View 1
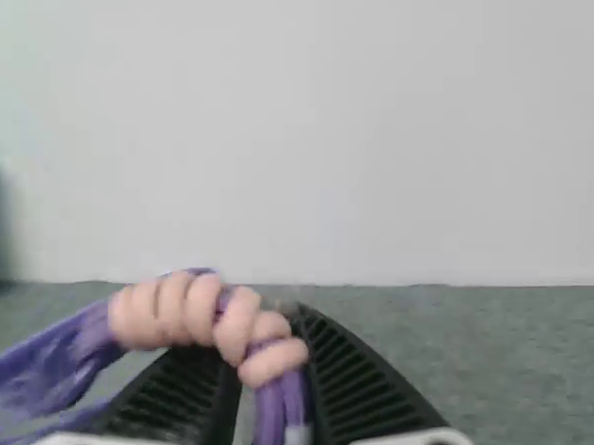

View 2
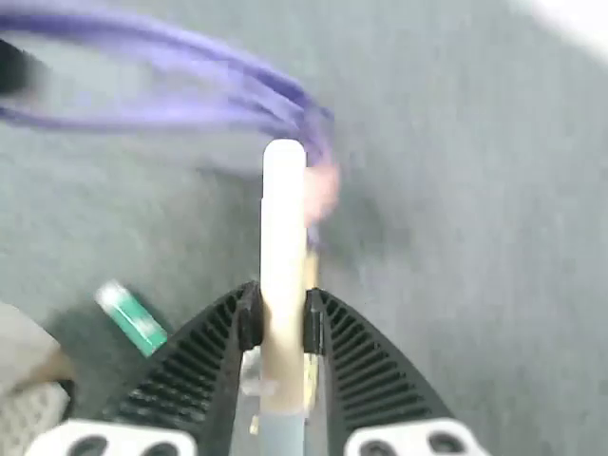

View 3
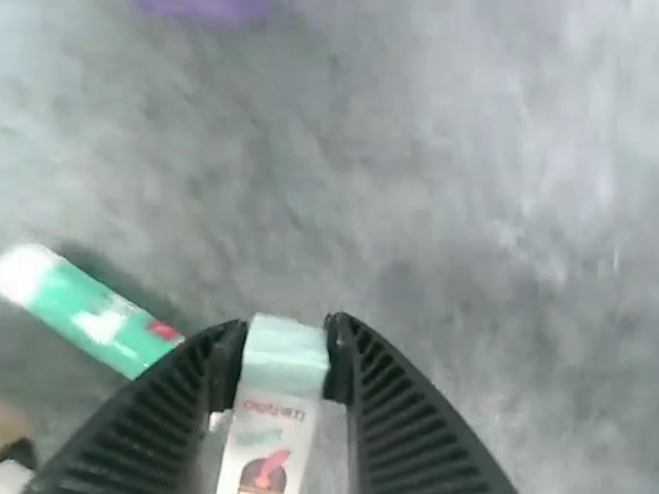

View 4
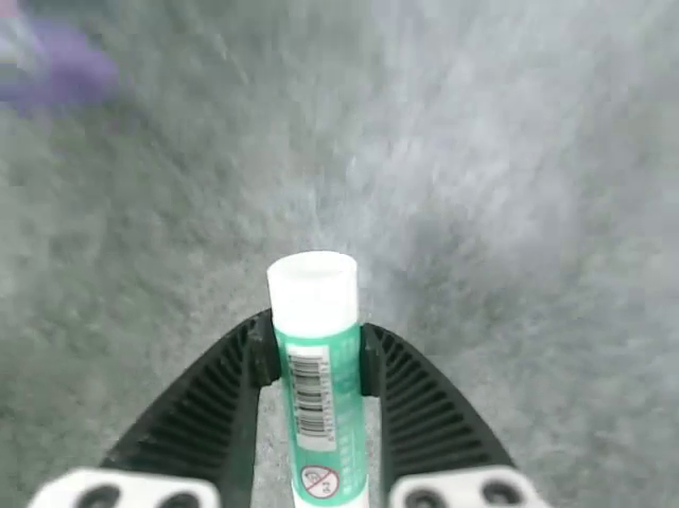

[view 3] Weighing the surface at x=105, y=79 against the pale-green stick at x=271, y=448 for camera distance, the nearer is the pale-green stick at x=271, y=448.
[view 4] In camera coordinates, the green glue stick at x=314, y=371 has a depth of 11.7 centimeters.
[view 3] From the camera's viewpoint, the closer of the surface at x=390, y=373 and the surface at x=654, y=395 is the surface at x=390, y=373.
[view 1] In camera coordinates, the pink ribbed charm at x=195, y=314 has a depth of 9.7 centimeters.
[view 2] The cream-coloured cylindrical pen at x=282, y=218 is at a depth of 13.2 centimeters.
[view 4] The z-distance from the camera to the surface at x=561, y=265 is 19.9 centimeters.
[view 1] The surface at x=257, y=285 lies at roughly 56.2 centimeters from the camera.
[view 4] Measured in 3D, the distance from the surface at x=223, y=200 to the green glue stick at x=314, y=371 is 9.9 centimeters.
